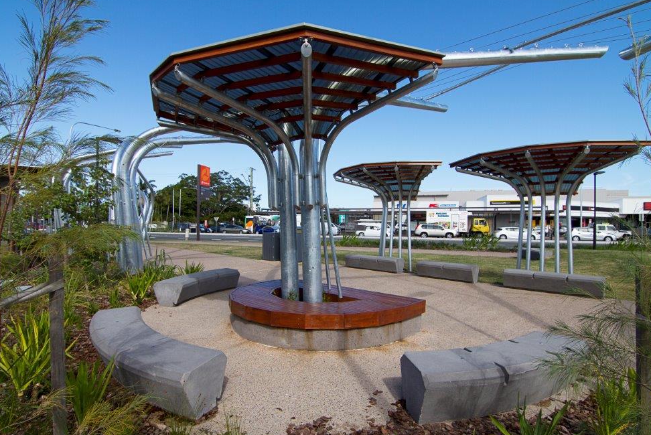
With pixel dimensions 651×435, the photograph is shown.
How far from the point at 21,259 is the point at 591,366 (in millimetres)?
3300

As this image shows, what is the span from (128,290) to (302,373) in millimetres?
5000

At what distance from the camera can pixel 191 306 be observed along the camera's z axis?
762 centimetres

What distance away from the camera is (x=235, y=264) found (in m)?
14.7

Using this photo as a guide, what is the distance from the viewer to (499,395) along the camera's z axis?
3.43 metres

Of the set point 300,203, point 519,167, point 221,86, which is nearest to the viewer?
point 221,86

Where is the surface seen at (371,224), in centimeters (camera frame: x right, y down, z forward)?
(522, 76, 4782)

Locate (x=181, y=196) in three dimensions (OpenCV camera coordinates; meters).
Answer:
(-24.17, -3.59, 70.50)

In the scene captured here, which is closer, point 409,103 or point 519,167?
point 519,167

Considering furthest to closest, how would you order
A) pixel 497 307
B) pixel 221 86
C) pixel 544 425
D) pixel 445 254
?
pixel 445 254 → pixel 497 307 → pixel 221 86 → pixel 544 425

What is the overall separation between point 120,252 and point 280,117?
5.93 m

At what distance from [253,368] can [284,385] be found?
0.58 metres

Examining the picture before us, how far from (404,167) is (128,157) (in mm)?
7551

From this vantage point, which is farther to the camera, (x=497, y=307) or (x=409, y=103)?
(x=409, y=103)

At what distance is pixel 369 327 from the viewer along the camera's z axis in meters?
5.29

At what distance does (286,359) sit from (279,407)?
1214mm

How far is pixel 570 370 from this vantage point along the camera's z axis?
2.42m

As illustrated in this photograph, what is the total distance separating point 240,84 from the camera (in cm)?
528

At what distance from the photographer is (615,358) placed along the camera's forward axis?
7.69 ft

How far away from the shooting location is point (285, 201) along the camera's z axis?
682cm

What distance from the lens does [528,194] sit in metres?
12.5

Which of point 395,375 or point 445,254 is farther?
point 445,254

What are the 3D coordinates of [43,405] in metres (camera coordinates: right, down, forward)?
(-1.55, 1.03, 2.31)
